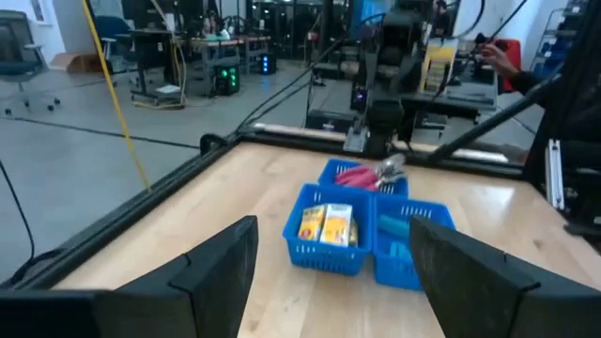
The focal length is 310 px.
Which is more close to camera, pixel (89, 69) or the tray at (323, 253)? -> Should be the tray at (323, 253).
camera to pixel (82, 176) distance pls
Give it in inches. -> I'd say 92.1 in.
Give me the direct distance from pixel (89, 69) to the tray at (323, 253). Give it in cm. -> That's roughly 595.6 cm.
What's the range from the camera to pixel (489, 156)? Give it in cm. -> Maybe 79.4 cm.
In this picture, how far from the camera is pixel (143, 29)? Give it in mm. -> About 4035 mm from the camera.
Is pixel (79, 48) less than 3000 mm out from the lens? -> no
